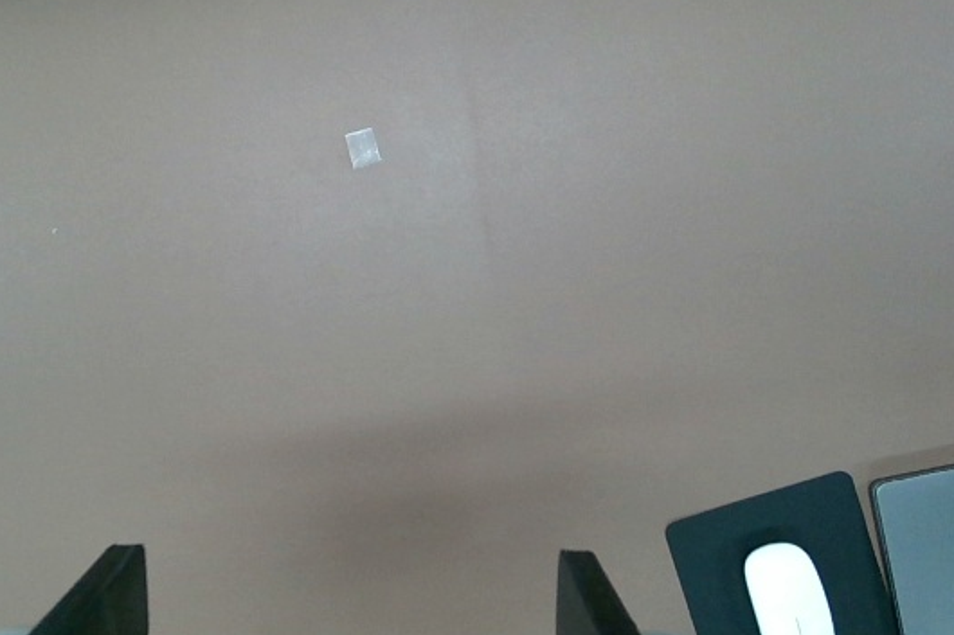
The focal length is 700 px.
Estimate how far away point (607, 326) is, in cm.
58.5
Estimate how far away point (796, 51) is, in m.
0.563
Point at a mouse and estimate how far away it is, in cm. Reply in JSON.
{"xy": [782, 580], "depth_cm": 57.2}
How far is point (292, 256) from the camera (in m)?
0.596
